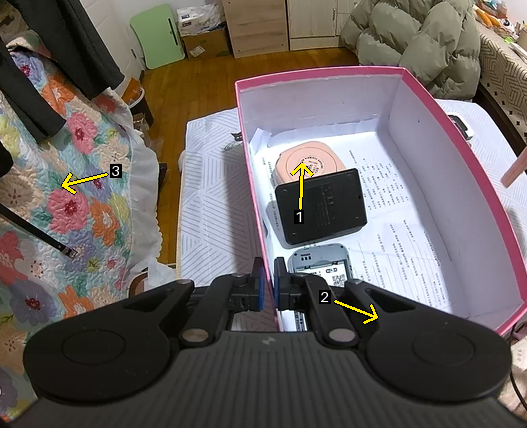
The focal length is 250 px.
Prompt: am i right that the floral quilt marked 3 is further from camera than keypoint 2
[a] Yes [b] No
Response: [a]

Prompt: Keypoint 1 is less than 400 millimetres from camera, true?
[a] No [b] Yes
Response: [b]

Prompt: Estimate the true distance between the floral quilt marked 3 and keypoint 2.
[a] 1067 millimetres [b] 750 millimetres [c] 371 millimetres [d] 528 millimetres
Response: [b]

